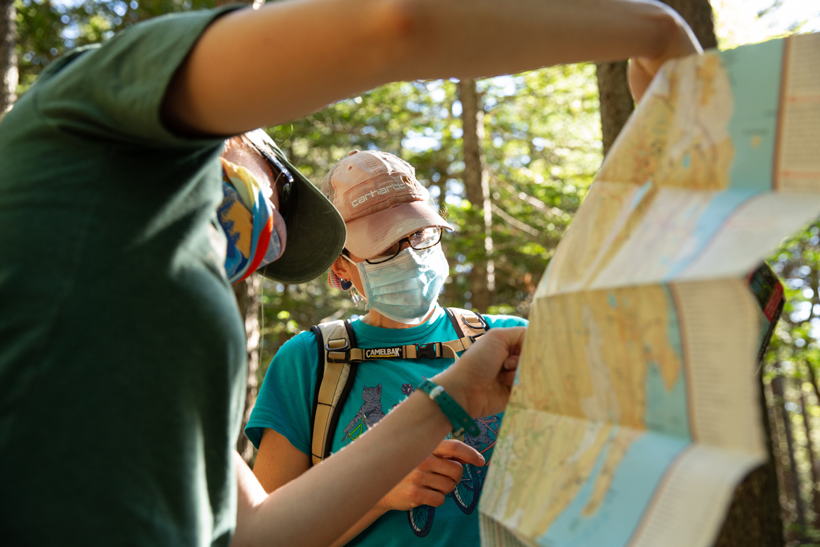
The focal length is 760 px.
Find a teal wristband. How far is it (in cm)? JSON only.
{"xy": [450, 409], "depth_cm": 73.3}
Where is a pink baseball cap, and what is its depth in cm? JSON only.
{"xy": [378, 201], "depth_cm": 112.4}
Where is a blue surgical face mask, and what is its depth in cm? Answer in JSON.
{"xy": [405, 284], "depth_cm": 114.9}
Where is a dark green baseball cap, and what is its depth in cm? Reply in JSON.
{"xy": [301, 223], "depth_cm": 83.4}
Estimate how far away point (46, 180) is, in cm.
54.0
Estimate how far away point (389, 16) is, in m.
0.507
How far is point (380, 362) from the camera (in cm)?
110.3
